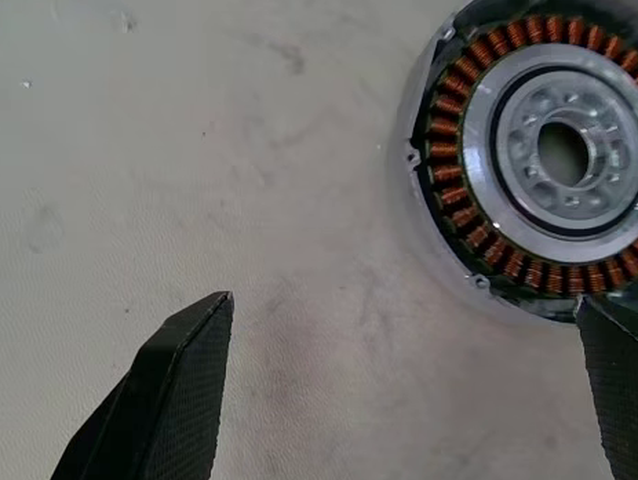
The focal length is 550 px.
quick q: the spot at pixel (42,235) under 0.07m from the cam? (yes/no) No
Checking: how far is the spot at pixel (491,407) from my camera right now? About 0.152m
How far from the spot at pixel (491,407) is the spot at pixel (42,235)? About 0.129m
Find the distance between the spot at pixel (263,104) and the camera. About 0.158m
